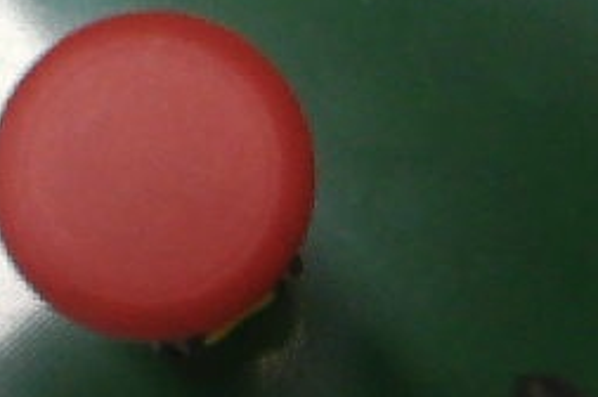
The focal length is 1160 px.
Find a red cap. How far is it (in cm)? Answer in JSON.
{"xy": [150, 178], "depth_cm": 9.9}
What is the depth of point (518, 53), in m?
0.207
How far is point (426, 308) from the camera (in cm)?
20.2
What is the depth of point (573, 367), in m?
0.198
